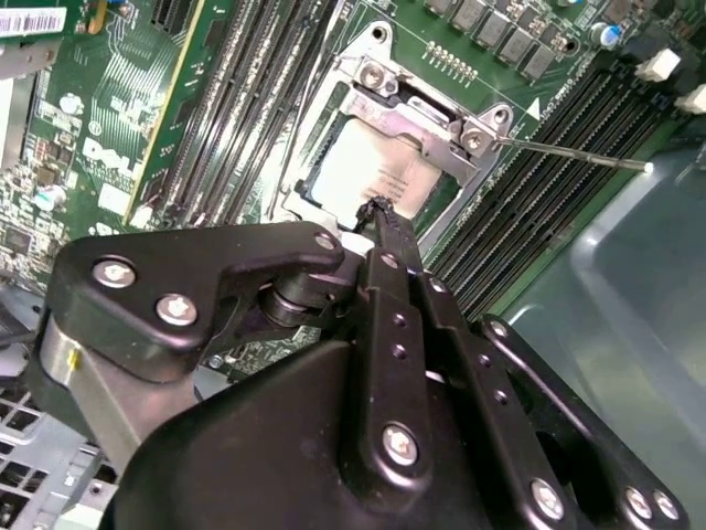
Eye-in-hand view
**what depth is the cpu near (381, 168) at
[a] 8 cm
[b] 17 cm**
b

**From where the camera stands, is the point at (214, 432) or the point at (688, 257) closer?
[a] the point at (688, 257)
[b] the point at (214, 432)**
b

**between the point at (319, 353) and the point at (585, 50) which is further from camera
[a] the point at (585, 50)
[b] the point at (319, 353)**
a

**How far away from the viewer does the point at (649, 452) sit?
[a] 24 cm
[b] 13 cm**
b

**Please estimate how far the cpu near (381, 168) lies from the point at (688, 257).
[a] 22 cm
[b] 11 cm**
b

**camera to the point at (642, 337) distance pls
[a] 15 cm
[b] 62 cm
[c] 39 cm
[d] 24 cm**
a

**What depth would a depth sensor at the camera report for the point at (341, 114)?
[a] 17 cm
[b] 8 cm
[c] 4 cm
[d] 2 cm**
a

